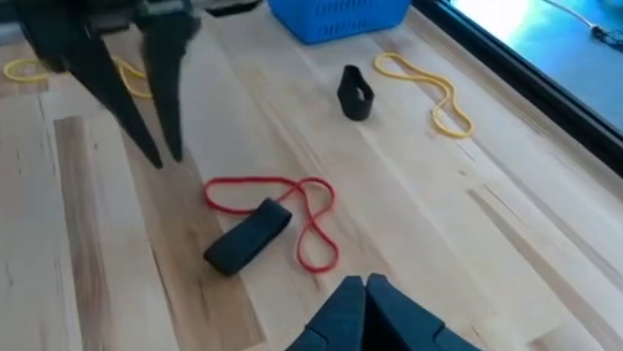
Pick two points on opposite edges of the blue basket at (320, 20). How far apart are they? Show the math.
Real size ≈ 13.0 cm
Edges: (283, 22), (399, 22)
Apparent size = 399 − 283 = 116 px
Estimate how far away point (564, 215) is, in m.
0.30
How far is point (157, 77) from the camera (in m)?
0.22
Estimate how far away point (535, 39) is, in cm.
235.6
